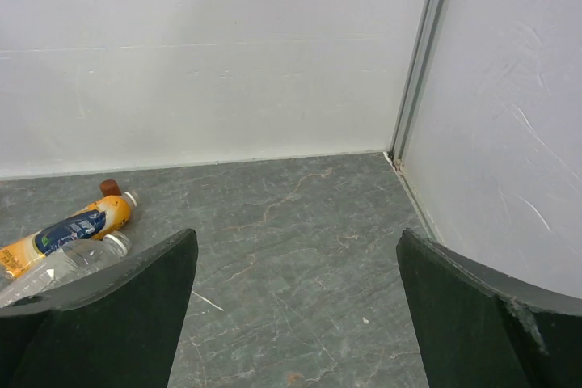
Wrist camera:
Taken left-right from the claw, the bottle at pixel 84,256 is located 0.29 m left.
The depth of the bottle at pixel 84,256 is 0.47 m.
